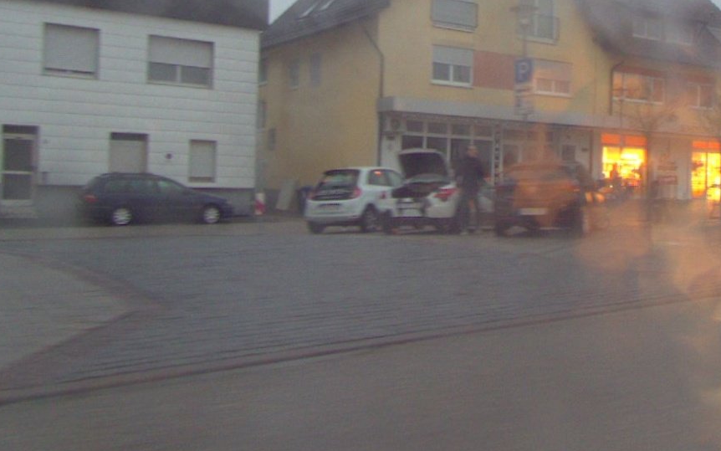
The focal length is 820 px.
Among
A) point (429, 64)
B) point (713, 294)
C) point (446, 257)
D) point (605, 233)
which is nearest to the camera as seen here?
point (713, 294)

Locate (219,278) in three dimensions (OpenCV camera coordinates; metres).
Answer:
(-1.39, 0.50, 8.40)

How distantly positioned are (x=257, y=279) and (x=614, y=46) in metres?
29.7

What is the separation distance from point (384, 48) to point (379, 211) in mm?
13962

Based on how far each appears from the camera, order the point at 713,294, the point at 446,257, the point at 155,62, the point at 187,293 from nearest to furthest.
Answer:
the point at 187,293
the point at 713,294
the point at 446,257
the point at 155,62

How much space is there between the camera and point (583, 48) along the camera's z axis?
34.3 m

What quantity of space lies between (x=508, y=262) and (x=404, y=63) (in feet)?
69.3

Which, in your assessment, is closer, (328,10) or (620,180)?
(328,10)

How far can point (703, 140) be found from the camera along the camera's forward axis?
126 ft

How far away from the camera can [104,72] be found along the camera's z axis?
86.4ft

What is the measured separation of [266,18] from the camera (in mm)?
28509

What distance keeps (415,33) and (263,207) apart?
12761 mm

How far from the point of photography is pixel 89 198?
23925 mm

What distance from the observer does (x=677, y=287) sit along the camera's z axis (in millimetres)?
8784

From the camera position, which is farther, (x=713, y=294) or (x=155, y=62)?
(x=155, y=62)

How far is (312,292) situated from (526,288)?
2222 millimetres

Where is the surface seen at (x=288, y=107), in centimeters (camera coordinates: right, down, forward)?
(-313, -503, 3642)

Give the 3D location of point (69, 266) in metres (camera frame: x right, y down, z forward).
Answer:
(-3.04, 0.40, 8.98)

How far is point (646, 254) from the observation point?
11031mm

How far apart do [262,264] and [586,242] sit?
552cm

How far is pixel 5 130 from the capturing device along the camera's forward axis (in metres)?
25.4

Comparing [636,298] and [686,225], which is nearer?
[636,298]

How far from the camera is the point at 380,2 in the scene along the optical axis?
2950 cm
